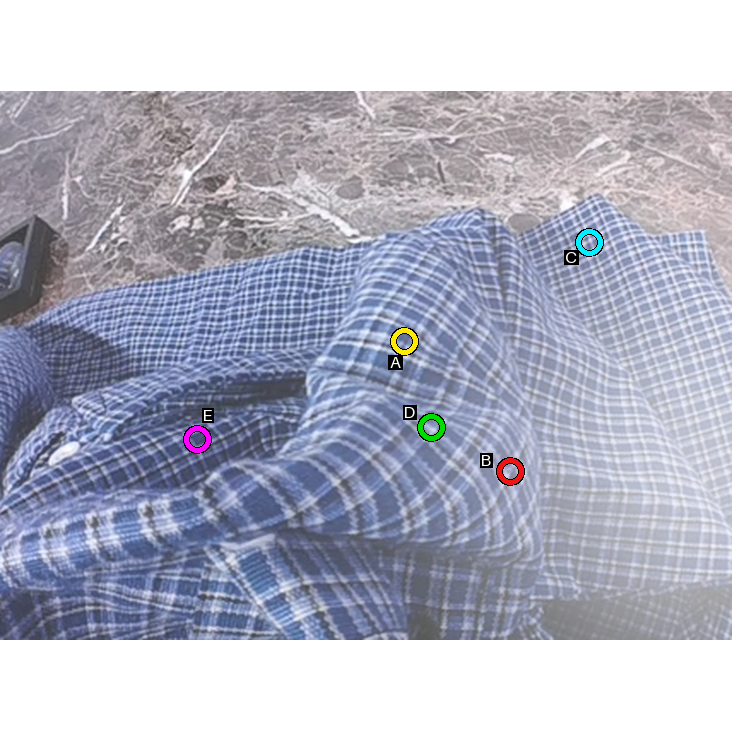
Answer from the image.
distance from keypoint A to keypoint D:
2.2 centimeters
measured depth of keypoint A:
11.2 centimeters
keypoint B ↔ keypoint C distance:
16.7 centimeters
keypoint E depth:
15.0 centimeters
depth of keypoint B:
10.3 centimeters
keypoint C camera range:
23.6 centimeters
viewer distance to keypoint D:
9.6 centimeters
